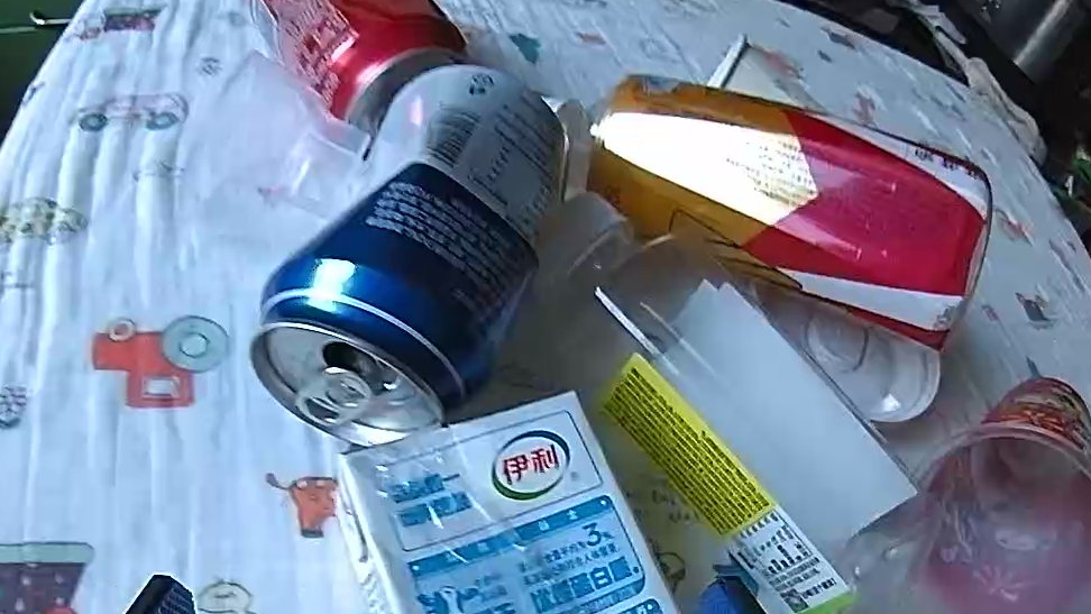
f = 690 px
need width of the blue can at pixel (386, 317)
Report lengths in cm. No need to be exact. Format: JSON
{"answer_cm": 5}
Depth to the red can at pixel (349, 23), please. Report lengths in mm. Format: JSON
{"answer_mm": 219}
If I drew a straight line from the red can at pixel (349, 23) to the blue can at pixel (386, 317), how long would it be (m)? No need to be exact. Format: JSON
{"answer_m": 0.13}
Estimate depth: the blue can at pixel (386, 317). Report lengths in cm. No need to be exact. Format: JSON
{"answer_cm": 15}
